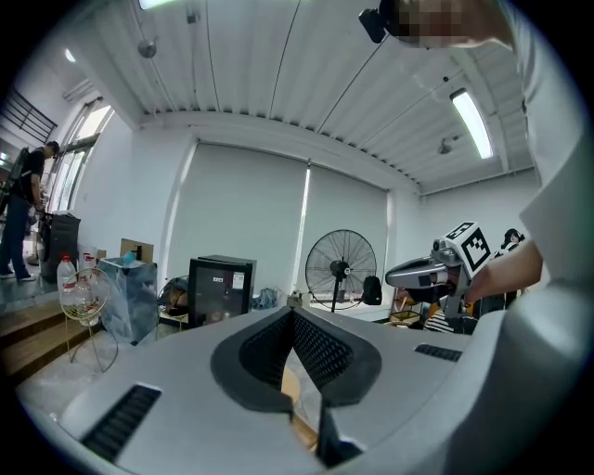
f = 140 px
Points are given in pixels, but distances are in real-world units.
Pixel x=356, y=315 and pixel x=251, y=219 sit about 2.16 metres from each other.
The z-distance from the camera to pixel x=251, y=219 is 1.80 metres.
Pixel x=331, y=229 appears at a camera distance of 2.12 metres.
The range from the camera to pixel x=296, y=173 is 1.99 metres.
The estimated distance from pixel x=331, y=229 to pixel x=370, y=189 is 1.20 metres.
